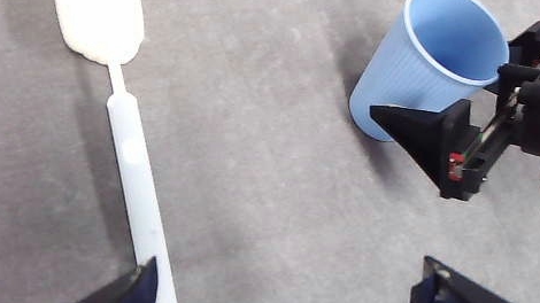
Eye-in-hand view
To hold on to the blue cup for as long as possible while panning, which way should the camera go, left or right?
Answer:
Right
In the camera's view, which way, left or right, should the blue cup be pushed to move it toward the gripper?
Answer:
Left
